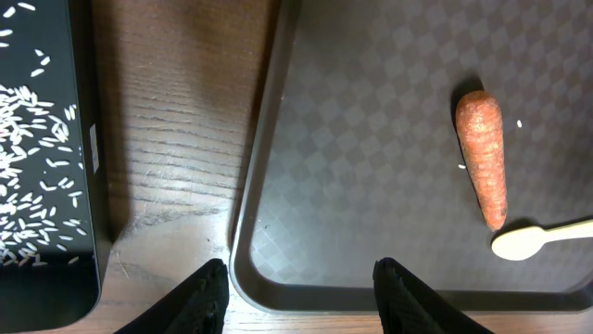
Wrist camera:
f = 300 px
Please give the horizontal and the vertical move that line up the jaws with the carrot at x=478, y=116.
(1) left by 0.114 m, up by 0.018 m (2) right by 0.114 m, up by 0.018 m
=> (2) right by 0.114 m, up by 0.018 m
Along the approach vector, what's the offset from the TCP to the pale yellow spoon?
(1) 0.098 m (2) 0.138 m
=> (2) 0.138 m
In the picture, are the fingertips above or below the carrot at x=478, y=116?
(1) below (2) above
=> (1) below
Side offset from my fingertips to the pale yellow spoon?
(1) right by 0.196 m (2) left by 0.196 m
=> (1) right by 0.196 m
